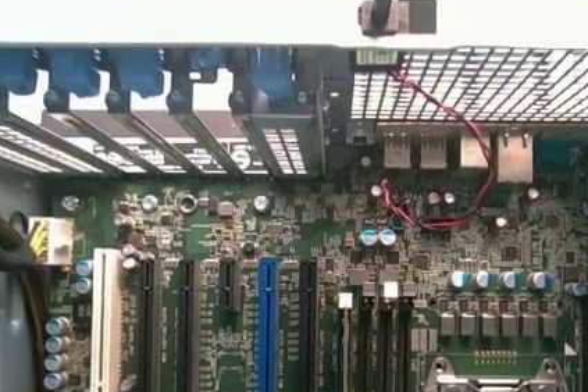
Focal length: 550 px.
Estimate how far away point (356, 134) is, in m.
0.261
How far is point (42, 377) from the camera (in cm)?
28.2
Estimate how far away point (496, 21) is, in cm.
13.6
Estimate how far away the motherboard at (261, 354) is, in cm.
28.1
